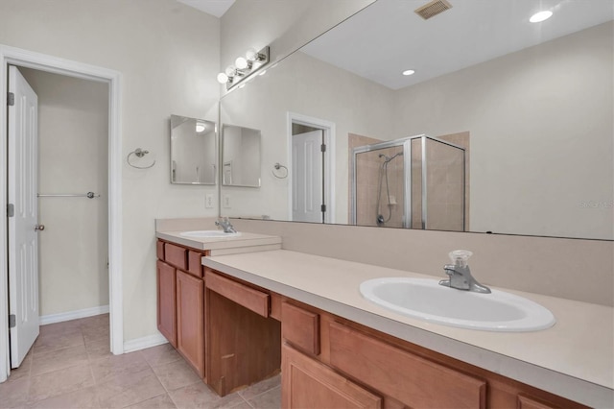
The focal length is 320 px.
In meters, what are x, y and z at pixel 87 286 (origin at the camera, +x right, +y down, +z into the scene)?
(-2.09, 0.78, 3.01)

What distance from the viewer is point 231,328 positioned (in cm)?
176

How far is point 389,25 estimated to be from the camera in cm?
137

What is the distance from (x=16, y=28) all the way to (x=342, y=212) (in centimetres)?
226

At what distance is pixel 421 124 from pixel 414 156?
13cm

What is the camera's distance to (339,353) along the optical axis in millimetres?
873

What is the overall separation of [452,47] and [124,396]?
2327mm

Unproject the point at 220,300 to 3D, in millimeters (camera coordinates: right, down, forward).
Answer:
(-471, 523, 1712)

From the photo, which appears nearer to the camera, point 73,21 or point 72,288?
point 73,21

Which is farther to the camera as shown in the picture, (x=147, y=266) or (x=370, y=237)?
(x=147, y=266)

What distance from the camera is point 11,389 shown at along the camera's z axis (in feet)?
5.90

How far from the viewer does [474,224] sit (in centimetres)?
111

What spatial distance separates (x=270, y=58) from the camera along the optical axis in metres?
2.17

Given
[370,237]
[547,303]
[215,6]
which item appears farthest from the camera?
[215,6]

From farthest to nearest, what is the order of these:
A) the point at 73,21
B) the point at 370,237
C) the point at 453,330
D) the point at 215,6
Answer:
the point at 215,6 > the point at 73,21 > the point at 370,237 > the point at 453,330

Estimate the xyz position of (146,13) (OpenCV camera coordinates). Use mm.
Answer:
(-1199, -1421, 2354)

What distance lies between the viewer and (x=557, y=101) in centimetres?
93

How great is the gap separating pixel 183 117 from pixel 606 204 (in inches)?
99.3

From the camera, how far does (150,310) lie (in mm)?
2383

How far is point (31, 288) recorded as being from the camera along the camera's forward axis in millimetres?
2309

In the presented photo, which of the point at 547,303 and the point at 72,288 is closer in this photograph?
the point at 547,303

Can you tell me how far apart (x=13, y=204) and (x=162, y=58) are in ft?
4.64

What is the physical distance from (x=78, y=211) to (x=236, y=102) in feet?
6.18
